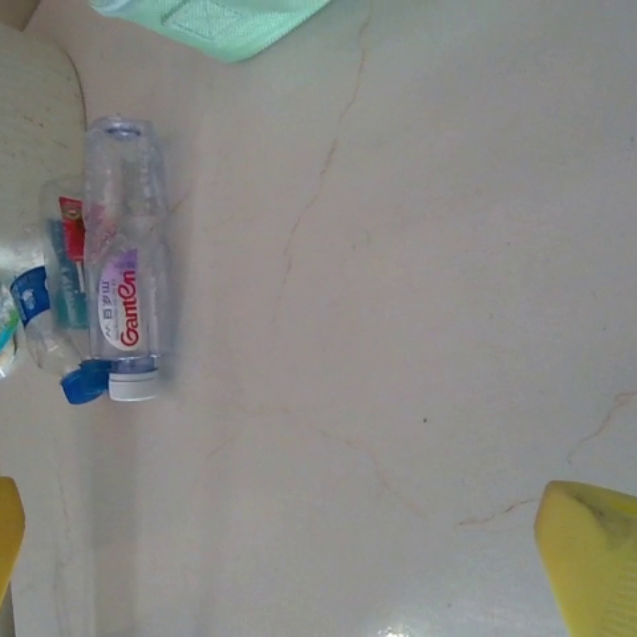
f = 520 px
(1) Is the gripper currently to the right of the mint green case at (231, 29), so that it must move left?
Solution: Yes.
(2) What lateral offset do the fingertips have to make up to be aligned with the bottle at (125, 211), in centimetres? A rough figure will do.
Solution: Left: 10 centimetres.
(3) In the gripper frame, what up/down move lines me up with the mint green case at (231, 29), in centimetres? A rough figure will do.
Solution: Up: 9 centimetres.
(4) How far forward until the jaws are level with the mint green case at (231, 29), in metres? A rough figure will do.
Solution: Approximately 0.24 metres.
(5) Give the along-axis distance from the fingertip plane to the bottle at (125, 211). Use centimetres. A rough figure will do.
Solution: Approximately 25 centimetres.
